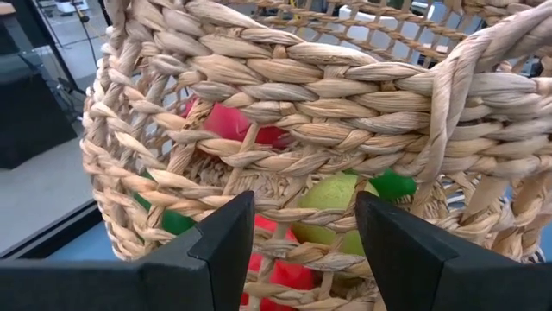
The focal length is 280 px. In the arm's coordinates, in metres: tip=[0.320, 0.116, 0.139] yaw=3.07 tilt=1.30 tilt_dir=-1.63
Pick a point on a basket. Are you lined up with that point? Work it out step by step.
Basket: at (447, 122)
Where the gripper would land if it went straight down: (303, 217)
Gap right in the image ≈ 0.046 m
Gap up in the image ≈ 0.001 m
Image right, in the arm's axes = (cos(yaw), sin(yaw)) = (cos(3.07), sin(3.07)) = (-0.997, 0.072)
Image up, in the arm's axes = (-sin(yaw), cos(yaw)) = (-0.072, -0.997)
Move = gap right × image right + gap up × image up = 0.046 × (-0.997, 0.072) + 0.001 × (-0.072, -0.997) = (-0.046, 0.002) m
New position = tip + move = (0.320, 0.116) + (-0.046, 0.002) = (0.274, 0.118) m
Length of the move = √((-0.046)² + 0.002²) = 0.046 m
Lined up (within 0.02 m)? 0.046 ≥ 0.02, so no
